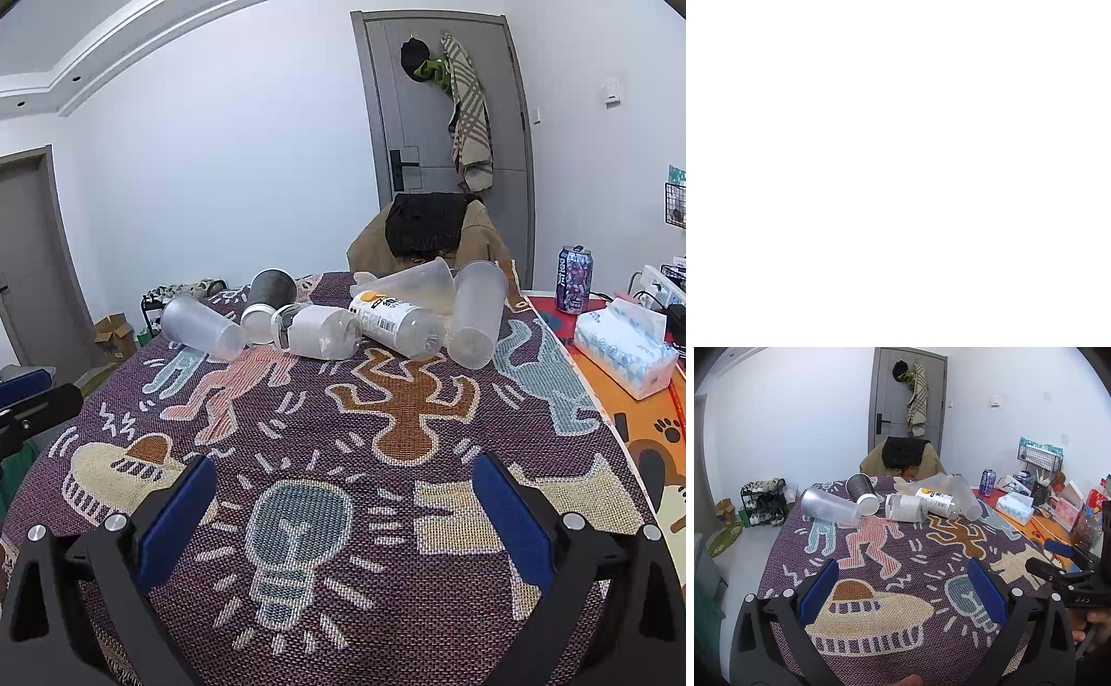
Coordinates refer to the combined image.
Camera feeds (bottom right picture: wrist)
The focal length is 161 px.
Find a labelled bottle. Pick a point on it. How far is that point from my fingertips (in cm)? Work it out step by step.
Where the fingertips would meet: at (902, 555), depth ≈ 13.1 cm
Labelled bottle: at (937, 502), depth ≈ 43.4 cm
Ahead = object depth - fingertip depth = 43.4 - 13.1 = 30.3 cm
Right of the fingertips ≈ 9.7 cm
Down from the fingertips ≈ -6.7 cm
Total distance = √(ahead² + right² + down²) = √(30.3² + 9.7² + (-6.7)²) = 32.5 cm
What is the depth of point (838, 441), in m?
1.52
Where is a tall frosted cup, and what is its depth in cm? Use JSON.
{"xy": [966, 501], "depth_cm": 46.3}
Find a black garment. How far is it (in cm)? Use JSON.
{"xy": [904, 456], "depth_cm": 105.2}
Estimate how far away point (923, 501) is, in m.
0.41
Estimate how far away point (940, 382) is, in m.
1.42
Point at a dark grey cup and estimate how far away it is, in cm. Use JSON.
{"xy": [861, 493], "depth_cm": 42.3}
